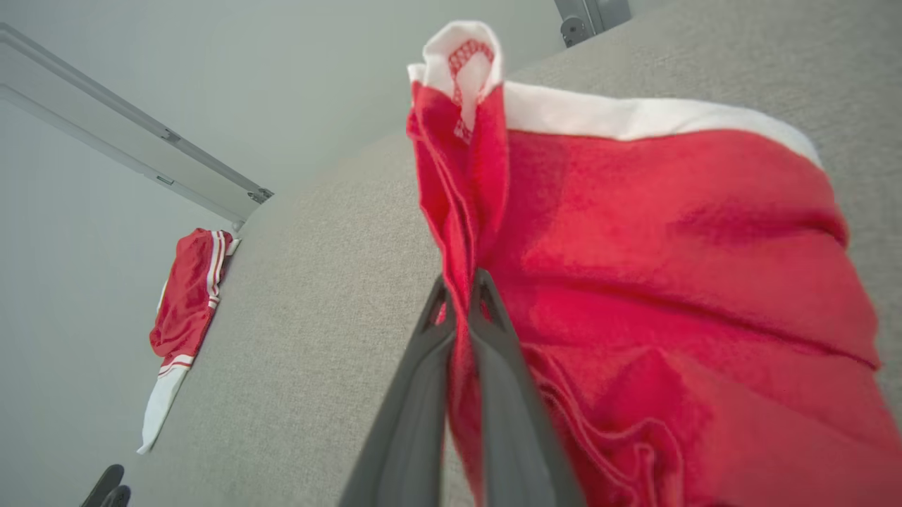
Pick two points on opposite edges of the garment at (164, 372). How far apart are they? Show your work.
True size ≈ 30.9 cm
Edge pixels: (138, 453), (211, 231)
Size in pixels = √((211 − 138)² + (453 − 231)²) = 234 px
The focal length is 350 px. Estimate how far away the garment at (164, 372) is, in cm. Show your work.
Depth = focal length × true size / size in pixels = 350 × 30.9 / 234 = 46.2 cm
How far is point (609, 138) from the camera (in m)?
0.155
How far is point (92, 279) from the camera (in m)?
0.746
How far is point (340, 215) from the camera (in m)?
0.368
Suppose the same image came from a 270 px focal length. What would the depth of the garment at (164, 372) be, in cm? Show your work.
Depth = focal length × true size / size in pixels = 270 × 30.9 / 234 = 35.7 cm
